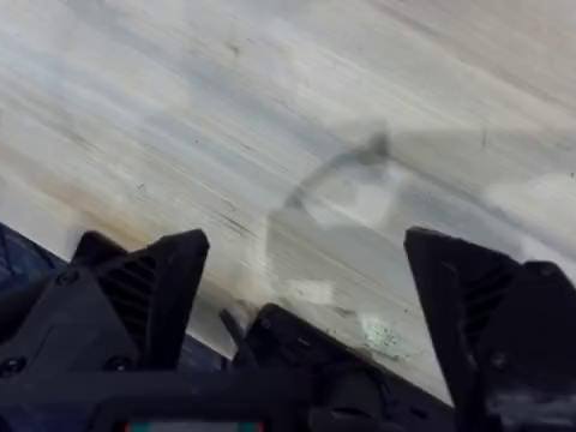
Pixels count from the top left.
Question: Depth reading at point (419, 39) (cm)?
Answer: 31.5

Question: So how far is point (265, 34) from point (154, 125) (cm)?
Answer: 11.8

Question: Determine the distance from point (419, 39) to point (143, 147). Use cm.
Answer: 23.6

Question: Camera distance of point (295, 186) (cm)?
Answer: 35.5

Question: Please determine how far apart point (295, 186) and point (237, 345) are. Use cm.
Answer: 14.7

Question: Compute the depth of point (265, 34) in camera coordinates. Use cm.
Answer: 33.6

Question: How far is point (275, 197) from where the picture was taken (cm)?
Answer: 36.0

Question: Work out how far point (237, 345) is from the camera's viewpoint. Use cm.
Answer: 38.2

